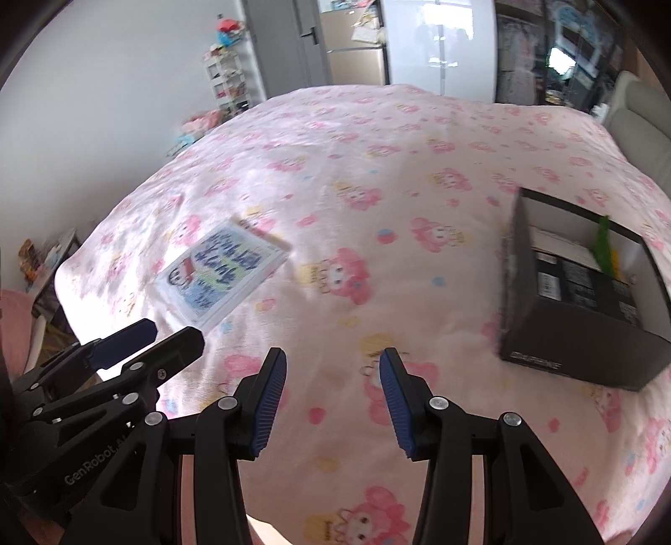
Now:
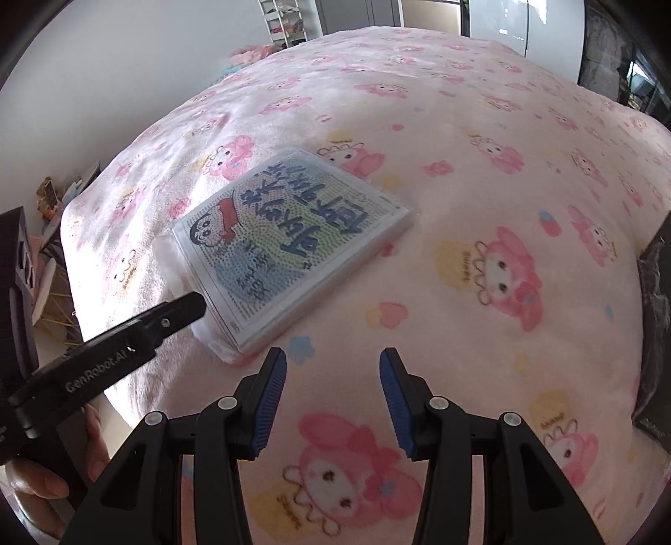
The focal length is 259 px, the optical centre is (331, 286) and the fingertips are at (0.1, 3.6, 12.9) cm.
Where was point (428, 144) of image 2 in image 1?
[305, 205]
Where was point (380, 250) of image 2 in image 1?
[268, 275]
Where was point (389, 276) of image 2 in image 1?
[270, 287]
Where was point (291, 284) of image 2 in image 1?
[221, 298]
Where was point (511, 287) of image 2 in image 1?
[343, 280]
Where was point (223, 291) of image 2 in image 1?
[188, 307]
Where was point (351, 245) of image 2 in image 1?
[249, 275]
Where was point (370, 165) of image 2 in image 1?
[267, 227]
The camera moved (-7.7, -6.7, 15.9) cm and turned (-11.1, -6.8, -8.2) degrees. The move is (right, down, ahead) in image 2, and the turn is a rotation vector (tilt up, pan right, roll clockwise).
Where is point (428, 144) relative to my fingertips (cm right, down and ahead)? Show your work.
Same point in image 1: (305, 205)
Lens distortion: too large to triangulate
Estimated depth ≈ 24.5 cm
Right of the camera ≈ 10.9 cm
Down from the camera ≈ -16.1 cm
Offset = (right, down, depth) − fingertips = (10.9, -16.1, 24.5) − (0.1, 3.6, 12.9) = (10.8, -19.7, 11.6) cm
Is that point where the fingertips would close? no
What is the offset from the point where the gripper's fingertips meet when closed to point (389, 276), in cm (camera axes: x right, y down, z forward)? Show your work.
Same point in image 1: (270, 287)
Lens distortion: small
Corrected for the turn = (270, 287) rotated by (11.1, 6.8, 8.2) degrees = (305, 230)
Shift in x = 305 − 389 = -84 px
Pixels from centre = 305 − 331 = -26 px
Depth = (focal length × move right − pixels from centre × move ahead) / shift = (259 × (-7.7) − (-26) × 15.9) / (-84) = (-1994.3 − (-413.4)) / (-84) = -1580.9 / (-84) = 18.8 cm
Right of the camera = (x − centre x) × depth / focal length = (389 − 331) × 18.8 / 259 = 4.2 cm
Down from the camera = (y − centre y) × depth / focal length = (276 − 286) × 18.8 / 259 = -0.7 cm
Offset = (right, down, depth) − fingertips = (4.2, -0.7, 18.8) − (0.1, 3.6, 12.9) = (4.1, -4.3, 5.9) cm
Is that point where the fingertips would close? no
